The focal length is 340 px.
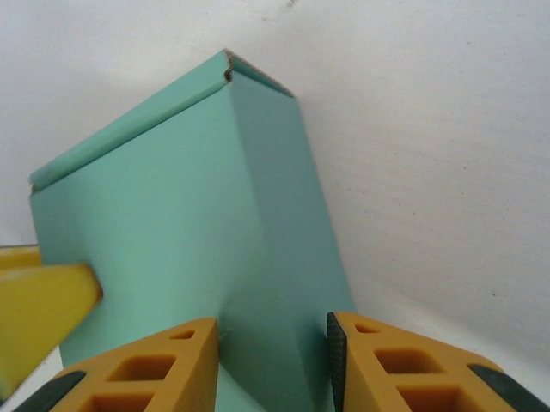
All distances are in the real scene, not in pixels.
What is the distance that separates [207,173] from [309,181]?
0.04 m

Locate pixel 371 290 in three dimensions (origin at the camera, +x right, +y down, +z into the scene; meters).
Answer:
(0.030, 0.027, 0.106)

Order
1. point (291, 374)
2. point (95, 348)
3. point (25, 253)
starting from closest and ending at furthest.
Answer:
point (291, 374) < point (95, 348) < point (25, 253)

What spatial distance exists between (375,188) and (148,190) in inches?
2.69

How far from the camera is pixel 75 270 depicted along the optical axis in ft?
0.36

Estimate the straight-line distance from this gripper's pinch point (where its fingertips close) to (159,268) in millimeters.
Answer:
39

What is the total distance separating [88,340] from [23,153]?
0.450 feet

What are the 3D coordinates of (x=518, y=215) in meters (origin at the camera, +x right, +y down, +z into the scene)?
(0.064, 0.003, 0.088)

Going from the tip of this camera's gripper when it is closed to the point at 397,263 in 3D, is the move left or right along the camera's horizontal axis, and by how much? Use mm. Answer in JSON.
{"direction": "right", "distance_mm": 36}

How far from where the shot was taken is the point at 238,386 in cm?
8.4

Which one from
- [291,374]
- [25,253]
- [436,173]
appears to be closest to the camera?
[291,374]

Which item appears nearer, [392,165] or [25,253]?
[392,165]

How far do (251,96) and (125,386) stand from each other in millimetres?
69

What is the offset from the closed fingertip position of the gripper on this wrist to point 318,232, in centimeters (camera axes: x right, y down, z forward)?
(1.1, -2.8, 0.5)

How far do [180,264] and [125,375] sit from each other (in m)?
0.03

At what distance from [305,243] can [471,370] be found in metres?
0.04

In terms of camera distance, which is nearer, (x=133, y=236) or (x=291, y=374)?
(x=291, y=374)

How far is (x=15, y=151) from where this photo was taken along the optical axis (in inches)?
7.92

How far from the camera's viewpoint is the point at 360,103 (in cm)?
10.6

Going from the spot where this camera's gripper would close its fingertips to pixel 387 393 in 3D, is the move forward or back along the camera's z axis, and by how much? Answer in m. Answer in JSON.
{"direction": "back", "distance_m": 0.037}

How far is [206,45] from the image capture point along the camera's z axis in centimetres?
13.3

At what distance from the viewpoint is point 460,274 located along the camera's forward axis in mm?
95

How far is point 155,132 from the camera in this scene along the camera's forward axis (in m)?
0.09

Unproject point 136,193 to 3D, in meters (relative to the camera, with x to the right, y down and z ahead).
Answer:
(-0.041, -0.004, 0.098)

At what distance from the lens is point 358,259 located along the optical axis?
108 mm

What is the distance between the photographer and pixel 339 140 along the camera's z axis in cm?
11.0
